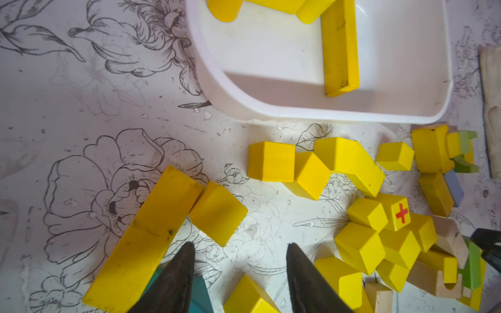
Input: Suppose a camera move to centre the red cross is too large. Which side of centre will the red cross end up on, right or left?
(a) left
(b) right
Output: a
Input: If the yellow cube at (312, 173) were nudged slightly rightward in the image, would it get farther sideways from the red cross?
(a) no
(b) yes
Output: a
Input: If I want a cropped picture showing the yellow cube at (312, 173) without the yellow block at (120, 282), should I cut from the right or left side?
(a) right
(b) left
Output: b
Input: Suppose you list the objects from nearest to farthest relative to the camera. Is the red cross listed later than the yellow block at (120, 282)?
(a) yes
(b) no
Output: a
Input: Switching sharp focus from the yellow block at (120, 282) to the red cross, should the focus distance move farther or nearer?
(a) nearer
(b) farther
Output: b
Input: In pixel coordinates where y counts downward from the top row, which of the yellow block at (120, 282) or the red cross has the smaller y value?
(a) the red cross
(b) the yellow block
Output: a
